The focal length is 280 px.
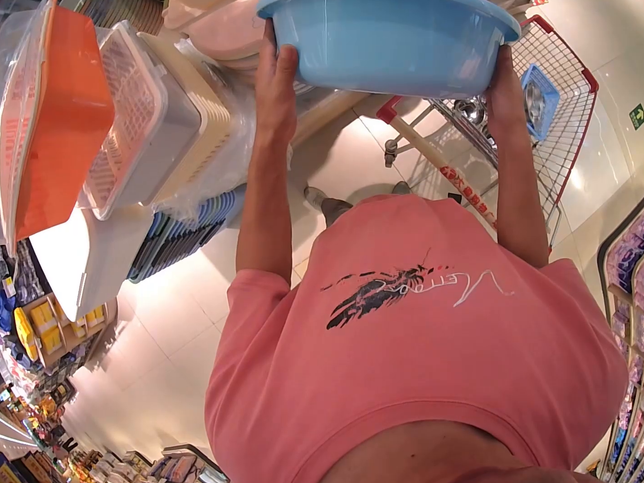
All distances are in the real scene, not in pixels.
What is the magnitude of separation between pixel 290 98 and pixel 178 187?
1.831 ft

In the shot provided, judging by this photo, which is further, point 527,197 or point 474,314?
point 527,197

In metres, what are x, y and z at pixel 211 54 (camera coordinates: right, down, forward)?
(-0.284, -0.464, 0.536)

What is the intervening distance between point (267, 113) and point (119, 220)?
0.502 meters

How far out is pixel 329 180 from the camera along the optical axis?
146.2 centimetres

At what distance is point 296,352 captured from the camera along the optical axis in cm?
23.5

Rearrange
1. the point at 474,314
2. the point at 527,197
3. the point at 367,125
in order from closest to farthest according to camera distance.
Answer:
the point at 474,314 < the point at 527,197 < the point at 367,125

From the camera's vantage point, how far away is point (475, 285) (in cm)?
24.3

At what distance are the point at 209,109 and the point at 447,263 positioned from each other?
1.809ft

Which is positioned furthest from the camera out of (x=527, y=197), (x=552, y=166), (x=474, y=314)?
(x=552, y=166)

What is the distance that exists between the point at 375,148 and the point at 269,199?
1.182 metres

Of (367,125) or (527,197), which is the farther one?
(367,125)

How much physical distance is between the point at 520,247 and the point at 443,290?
0.180 metres

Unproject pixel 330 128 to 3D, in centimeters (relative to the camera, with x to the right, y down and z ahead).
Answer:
(3.9, -59.4, 137.9)

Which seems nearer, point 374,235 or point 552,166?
point 374,235

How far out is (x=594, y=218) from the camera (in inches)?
45.46

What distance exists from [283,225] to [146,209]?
47.9 centimetres

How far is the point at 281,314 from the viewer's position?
307 mm

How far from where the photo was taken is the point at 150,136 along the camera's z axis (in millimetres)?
390

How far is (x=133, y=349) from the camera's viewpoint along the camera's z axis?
6.985 ft

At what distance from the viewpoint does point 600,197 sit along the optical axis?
1.116 metres

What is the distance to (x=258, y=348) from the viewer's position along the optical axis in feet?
0.859

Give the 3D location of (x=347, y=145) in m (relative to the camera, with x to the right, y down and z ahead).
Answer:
(0.130, -0.510, 1.412)
